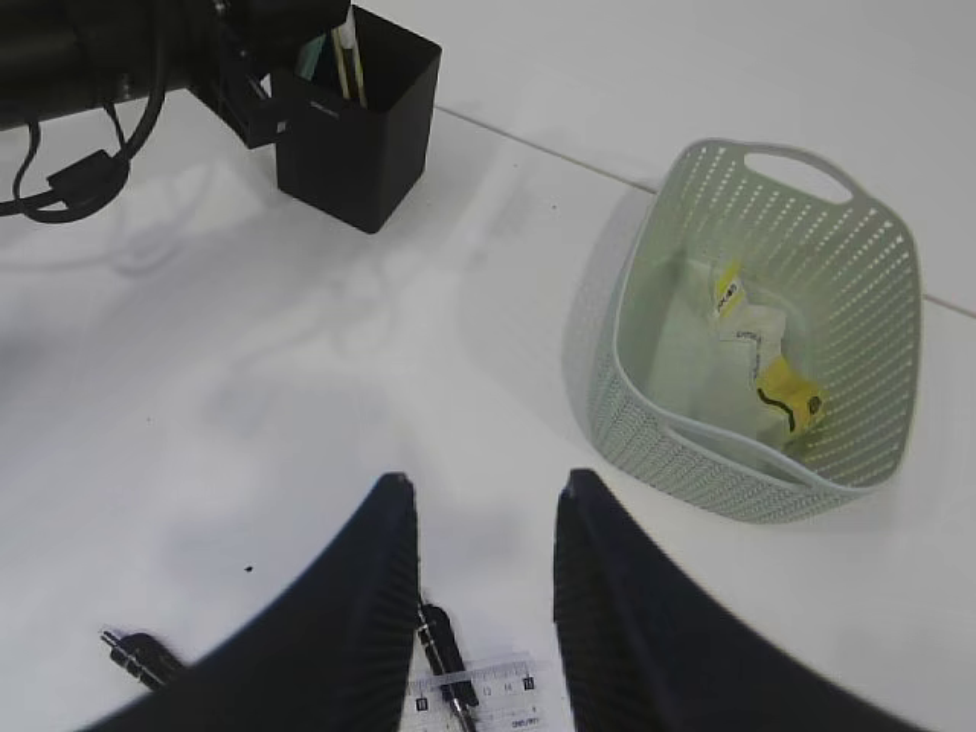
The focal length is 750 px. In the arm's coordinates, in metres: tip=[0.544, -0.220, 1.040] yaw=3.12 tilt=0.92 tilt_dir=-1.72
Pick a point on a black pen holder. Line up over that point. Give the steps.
Black pen holder: at (351, 160)
Where the gripper would land: (385, 652)
Gap right in the image: about -0.034 m
Gap up in the image: about 0.265 m
Image right, in the arm's axes = (cos(yaw), sin(yaw)) = (cos(3.12), sin(3.12)) = (-1.000, 0.022)
Image up, in the arm's axes = (-sin(yaw), cos(yaw)) = (-0.022, -1.000)
Move = gap right * image right + gap up * image up = -0.034 * (-1.000, 0.022) + 0.265 * (-0.022, -1.000) = (0.028, -0.266) m
Target = tip + move = (0.544, -0.220) + (0.028, -0.266) = (0.572, -0.486) m
Length of the move = sqrt(0.028^2 + (-0.266)^2) = 0.267 m
Lined up before moving (within 0.02 m)? 0.267 >= 0.02, so no
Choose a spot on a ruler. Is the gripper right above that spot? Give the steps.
Ruler: at (510, 690)
Where the gripper would land: (385, 652)
Gap right in the image: about 0.057 m
Gap up in the image: about -0.017 m
Image right, in the arm's axes = (cos(yaw), sin(yaw)) = (cos(3.12), sin(3.12)) = (-1.000, 0.022)
Image up, in the arm's axes = (-sin(yaw), cos(yaw)) = (-0.022, -1.000)
Move = gap right * image right + gap up * image up = 0.057 * (-1.000, 0.022) + (-0.017) * (-0.022, -1.000) = (-0.057, 0.018) m
Target = tip + move = (0.544, -0.220) + (-0.057, 0.018) = (0.487, -0.202) m
Length of the move = sqrt((-0.057)^2 + 0.018^2) = 0.060 m
Lined up (within 0.02 m)? 0.060 >= 0.02, so no
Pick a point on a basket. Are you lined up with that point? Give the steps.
Basket: at (834, 266)
Where the gripper would land: (385, 652)
Gap right in the image: about 0.273 m
Gap up in the image: about 0.225 m
Image right, in the arm's axes = (cos(yaw), sin(yaw)) = (cos(3.12), sin(3.12)) = (-1.000, 0.022)
Image up, in the arm's axes = (-sin(yaw), cos(yaw)) = (-0.022, -1.000)
Move = gap right * image right + gap up * image up = 0.273 * (-1.000, 0.022) + 0.225 * (-0.022, -1.000) = (-0.278, -0.219) m
Target = tip + move = (0.544, -0.220) + (-0.278, -0.219) = (0.266, -0.439) m
Length of the move = sqrt((-0.278)^2 + (-0.219)^2) = 0.354 m
Lined up (within 0.02 m)? 0.354 >= 0.02, so no
